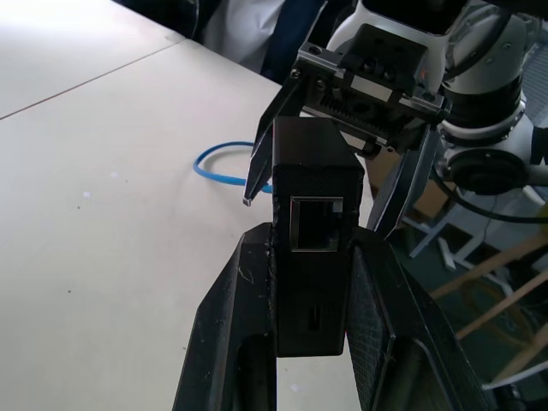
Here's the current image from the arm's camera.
Could you tell me how far apart the spot at <380, 41> and the box at pixel <312, 171> really are? Report lengths in centimeters. Format: JSON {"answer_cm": 9.3}
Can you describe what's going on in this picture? A gripper with black fingers holds a small black box with a square metal-rimmed opening over a pale tabletop. Another robot arm, white and dark with its own black gripper, reaches in from the upper right toward the same box. A blue cable lies on the table behind them, and the background on the right is cluttered and dim.
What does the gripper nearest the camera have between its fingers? A small black box
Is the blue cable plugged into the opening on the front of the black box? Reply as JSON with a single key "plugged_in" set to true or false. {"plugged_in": false}
At what distance from the camera does the box at pixel <312, 171> appear? Report lengths in centimeters. Format: JSON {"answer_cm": 7.8}
